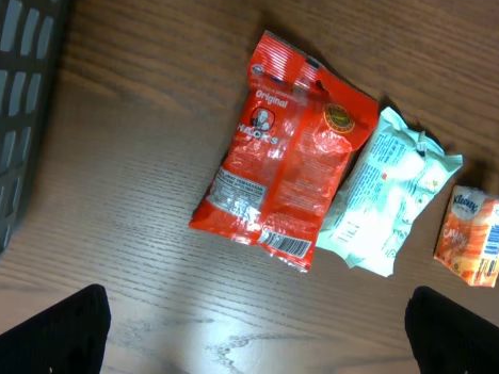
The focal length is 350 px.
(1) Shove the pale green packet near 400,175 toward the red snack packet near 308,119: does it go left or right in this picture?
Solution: left
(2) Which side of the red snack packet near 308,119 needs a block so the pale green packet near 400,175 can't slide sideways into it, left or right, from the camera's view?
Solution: right
